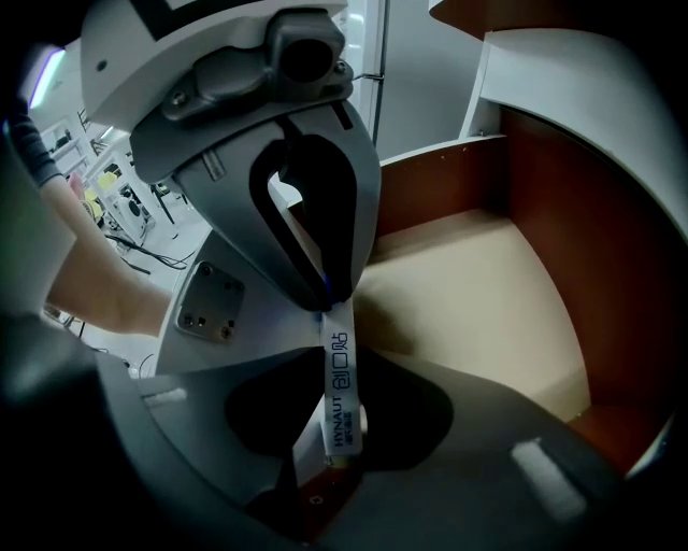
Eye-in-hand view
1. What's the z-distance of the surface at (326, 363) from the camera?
86mm
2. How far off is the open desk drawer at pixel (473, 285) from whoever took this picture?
147mm
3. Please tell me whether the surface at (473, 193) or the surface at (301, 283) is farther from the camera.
The surface at (473, 193)
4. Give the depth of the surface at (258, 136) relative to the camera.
68mm
